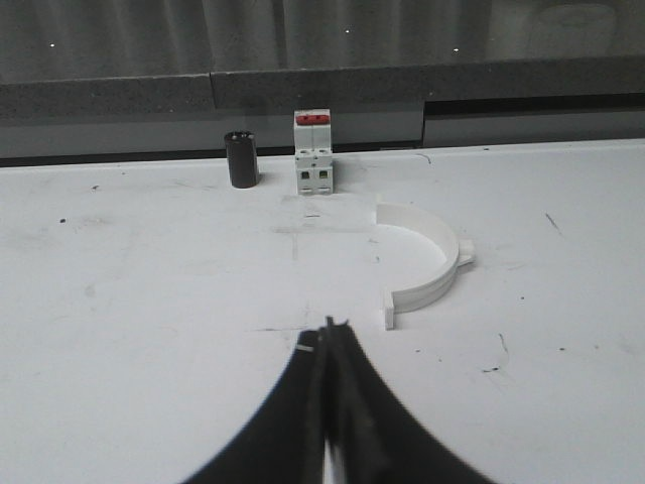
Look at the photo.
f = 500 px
so where's the dark cylinder relative to the camera? x, y, z please, in millimetres, axes x right, y down, z forward. -> (-77, -68, 487)
In the camera's frame, with x right, y down, z forward, what is the (x, y, z) position of the white switch in millimetres? -> (-5, -74, 469)
